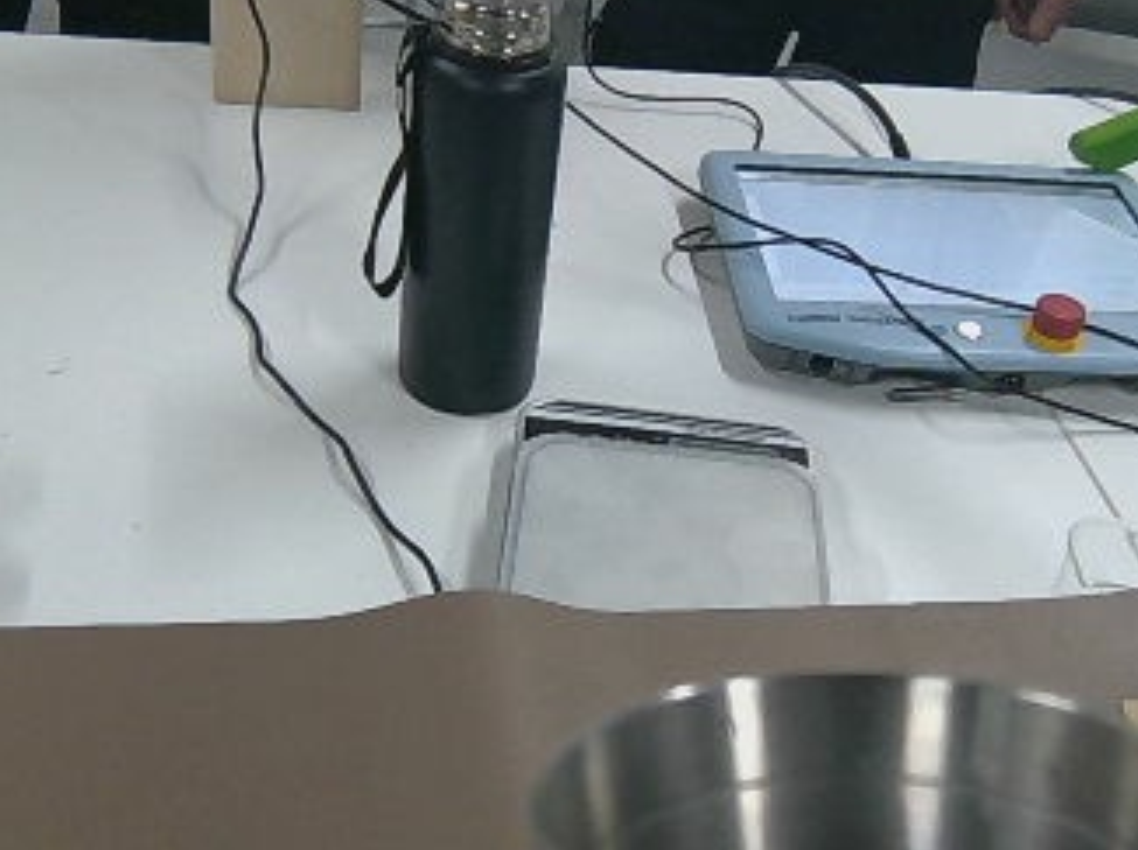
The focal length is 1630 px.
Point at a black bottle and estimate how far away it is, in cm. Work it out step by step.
Pixel: (484, 78)
Edge pixels: (409, 171), (556, 179)
Size in the image = √((556 − 409)² + (179 − 171)²) = 147 px
Physical size ≈ 6.7 cm
Distance = focal length × physical size / size in the image = 1630 × 6.7 / 147 = 74.3 cm
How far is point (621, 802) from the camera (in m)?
0.247
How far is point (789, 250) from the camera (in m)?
0.952
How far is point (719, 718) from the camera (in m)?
0.260
